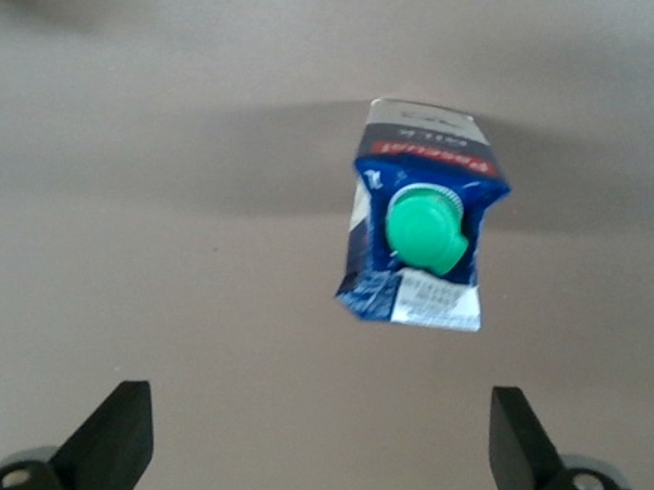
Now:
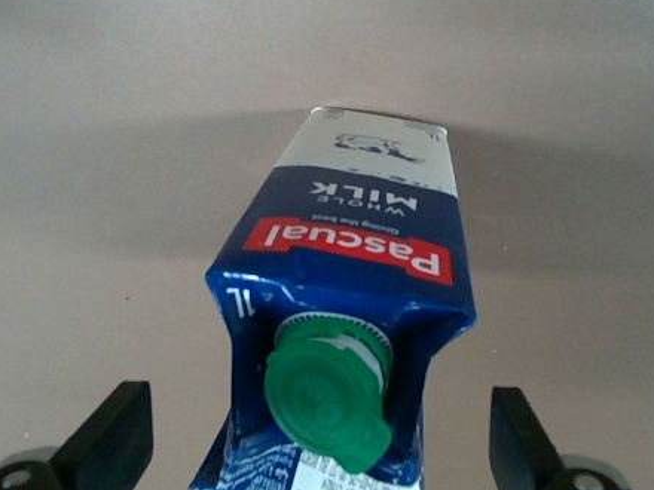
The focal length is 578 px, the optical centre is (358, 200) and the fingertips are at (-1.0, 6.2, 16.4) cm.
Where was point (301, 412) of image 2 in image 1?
[410, 239]
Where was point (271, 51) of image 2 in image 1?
[345, 57]
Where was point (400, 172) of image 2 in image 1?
[451, 130]
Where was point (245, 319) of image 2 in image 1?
[377, 190]
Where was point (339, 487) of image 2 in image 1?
[427, 295]
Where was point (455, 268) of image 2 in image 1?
[496, 169]
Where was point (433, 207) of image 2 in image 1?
[476, 146]
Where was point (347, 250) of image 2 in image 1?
[431, 156]
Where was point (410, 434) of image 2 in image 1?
[472, 259]
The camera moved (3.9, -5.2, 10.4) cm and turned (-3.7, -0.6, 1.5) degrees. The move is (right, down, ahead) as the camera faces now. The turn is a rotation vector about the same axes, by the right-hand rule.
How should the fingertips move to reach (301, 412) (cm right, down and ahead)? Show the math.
Same point in image 1: (410, 239)
Lens distortion: small
Corrected for the turn = (410, 239) rotated by (3.7, 0.6, -1.5) degrees = (417, 200)
Shift in y = 200 - 412 = -212 px
Pixels from centre = 200 - 200 = 0 px
Depth = (focal length * move down - pixels from centre * move ahead) / shift = (578 * (-5.2) - 0 * 10.4) / (-212) = (-3005.6 - 0) / (-212) = -3005.6 / (-212) = 14.2 cm
Right of the camera = (x - centre x) * depth / focal length = (301 - 358) * 14.2 / 578 = -1.4 cm
Down from the camera = (y - centre y) * depth / focal length = (412 - 200) * 14.2 / 578 = 5.2 cm
From the fingertips = (right, down, depth) - fingertips = (-1.4, 5.2, 14.2) - (-1.0, 6.2, 16.4) = (-0.4, -1.0, -2.2) cm
Between the fingers? maybe
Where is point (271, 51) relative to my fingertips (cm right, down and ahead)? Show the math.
Same point in image 1: (345, 57)
Lens distortion: small
Corrected for the turn = (345, 57) rotated by (3.7, 0.6, -1.5) degrees = (347, 17)
Shift in x = 347 - 271 = 76 px
Pixels from centre = 347 - 358 = -11 px
Depth = (focal length * move right - pixels from centre * move ahead) / shift = (578 * 3.9 - (-11) * 10.4) / 76 = (2254.2 - (-114.4)) / 76 = 2368.6 / 76 = 31.2 cm
Right of the camera = (x - centre x) * depth / focal length = (271 - 358) * 31.2 / 578 = -4.7 cm
Down from the camera = (y - centre y) * depth / focal length = (51 - 200) * 31.2 / 578 = -8.0 cm
From the fingertips = (right, down, depth) - fingertips = (-4.7, -8.0, 31.2) - (-1.0, 6.2, 16.4) = (-3.7, -14.2, 14.8) cm
Between the fingers? no
